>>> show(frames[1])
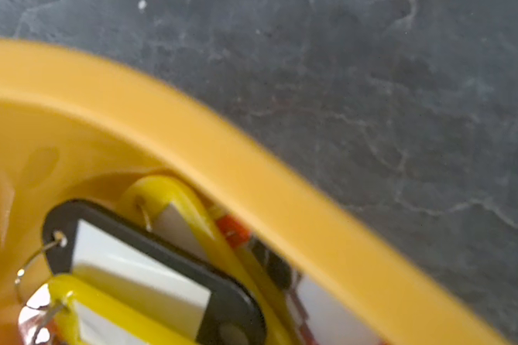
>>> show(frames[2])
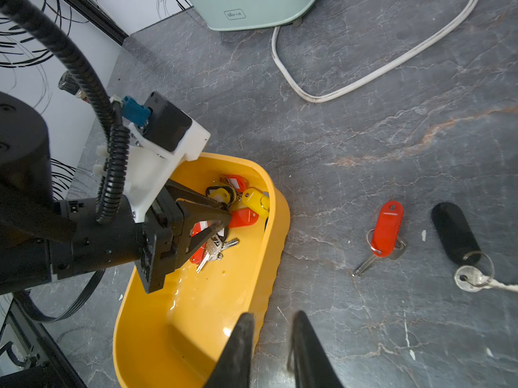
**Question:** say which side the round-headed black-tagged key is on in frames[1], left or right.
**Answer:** left

